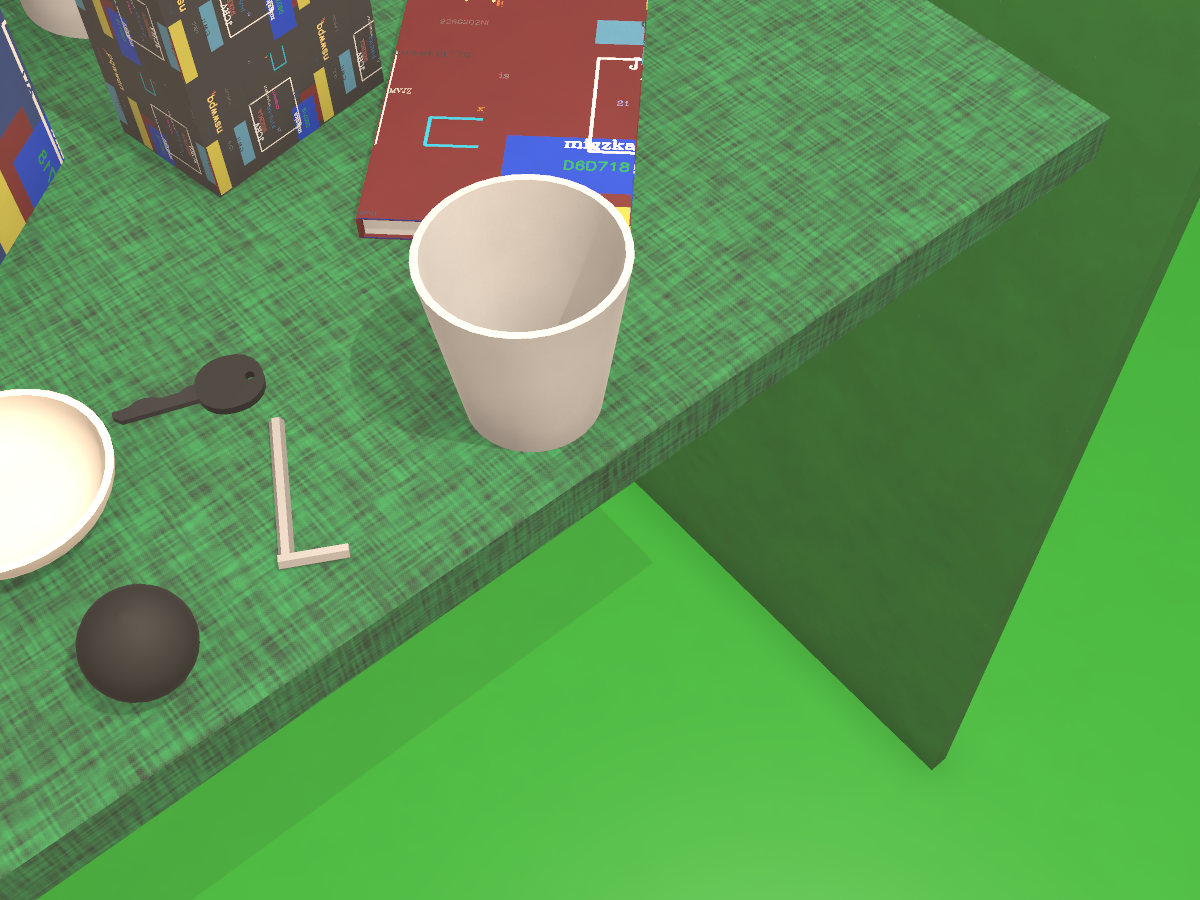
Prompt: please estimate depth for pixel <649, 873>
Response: About 1.346 m

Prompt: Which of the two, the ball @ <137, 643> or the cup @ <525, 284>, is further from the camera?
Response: The cup

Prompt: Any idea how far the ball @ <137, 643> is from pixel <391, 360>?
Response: About 0.165 m

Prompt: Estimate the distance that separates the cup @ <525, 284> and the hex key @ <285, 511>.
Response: About 0.127 m

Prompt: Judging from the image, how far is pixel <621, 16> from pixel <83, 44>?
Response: About 0.264 m

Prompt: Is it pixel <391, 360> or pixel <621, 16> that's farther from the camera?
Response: Pixel <621, 16>

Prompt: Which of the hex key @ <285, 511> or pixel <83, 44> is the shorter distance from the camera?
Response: The hex key @ <285, 511>

